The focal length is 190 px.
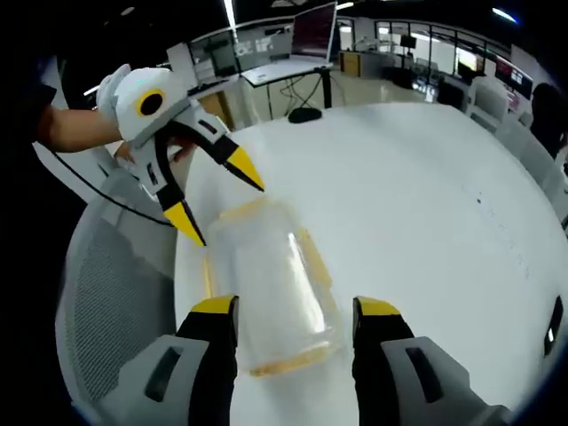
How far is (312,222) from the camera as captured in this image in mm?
276

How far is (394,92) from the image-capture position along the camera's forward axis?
8.986 ft

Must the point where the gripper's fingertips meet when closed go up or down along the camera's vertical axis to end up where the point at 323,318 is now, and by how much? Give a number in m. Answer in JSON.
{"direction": "down", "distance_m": 0.062}

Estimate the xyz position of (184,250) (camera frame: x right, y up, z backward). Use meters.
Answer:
(-0.183, -0.059, -0.280)

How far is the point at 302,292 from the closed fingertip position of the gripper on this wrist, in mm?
96

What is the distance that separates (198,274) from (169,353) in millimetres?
233

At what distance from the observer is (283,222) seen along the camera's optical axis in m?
0.284

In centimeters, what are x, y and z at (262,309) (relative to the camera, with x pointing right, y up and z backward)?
(-3.6, -11.4, -20.9)

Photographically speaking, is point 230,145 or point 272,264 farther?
point 272,264

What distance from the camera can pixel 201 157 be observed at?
0.467 metres

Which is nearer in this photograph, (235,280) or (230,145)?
(230,145)

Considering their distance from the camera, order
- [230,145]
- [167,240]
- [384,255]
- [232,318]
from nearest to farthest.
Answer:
1. [232,318]
2. [230,145]
3. [384,255]
4. [167,240]

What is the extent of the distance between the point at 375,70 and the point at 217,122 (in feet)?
16.872

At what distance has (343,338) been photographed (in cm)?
17.3

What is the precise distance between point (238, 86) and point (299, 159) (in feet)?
5.954

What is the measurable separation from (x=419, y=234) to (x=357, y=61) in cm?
508.7

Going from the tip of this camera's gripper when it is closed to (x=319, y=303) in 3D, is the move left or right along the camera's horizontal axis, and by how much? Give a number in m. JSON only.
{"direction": "right", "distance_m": 0.021}

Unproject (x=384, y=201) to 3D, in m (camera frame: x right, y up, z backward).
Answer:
(0.151, 0.023, -0.278)

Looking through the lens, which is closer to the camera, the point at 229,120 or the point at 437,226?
the point at 437,226

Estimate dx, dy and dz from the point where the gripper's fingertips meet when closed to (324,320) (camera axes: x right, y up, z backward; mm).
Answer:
(26, -65, -62)

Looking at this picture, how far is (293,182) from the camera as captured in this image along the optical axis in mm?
335

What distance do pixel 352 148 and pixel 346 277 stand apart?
282mm

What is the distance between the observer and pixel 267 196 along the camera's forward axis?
320 millimetres

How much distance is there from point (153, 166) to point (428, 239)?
358 mm

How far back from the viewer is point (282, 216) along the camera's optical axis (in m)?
0.291

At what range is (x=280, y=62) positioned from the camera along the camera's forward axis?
59.2cm

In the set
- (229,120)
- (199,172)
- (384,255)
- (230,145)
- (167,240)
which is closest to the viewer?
(230,145)
